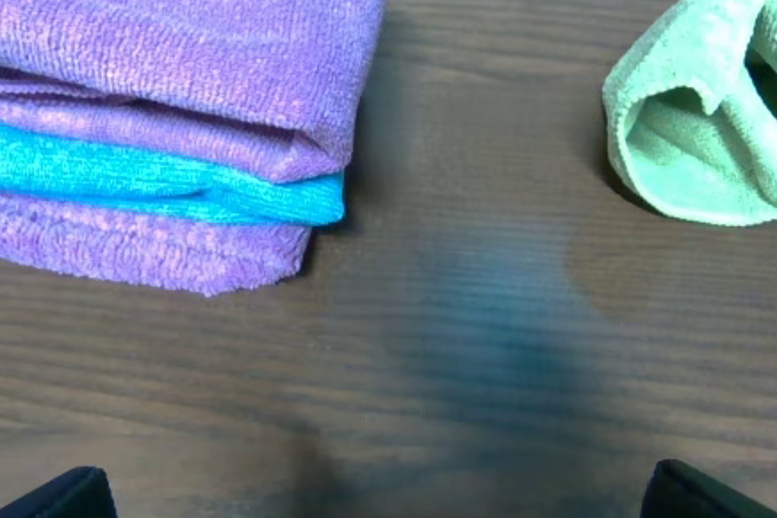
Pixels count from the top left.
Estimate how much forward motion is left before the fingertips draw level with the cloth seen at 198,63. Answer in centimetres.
10.2 cm in the pointing direction.
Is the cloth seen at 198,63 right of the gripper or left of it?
Hmm, left.
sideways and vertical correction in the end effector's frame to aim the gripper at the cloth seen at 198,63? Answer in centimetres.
You'd move 4.7 cm to the left and 5.8 cm up.
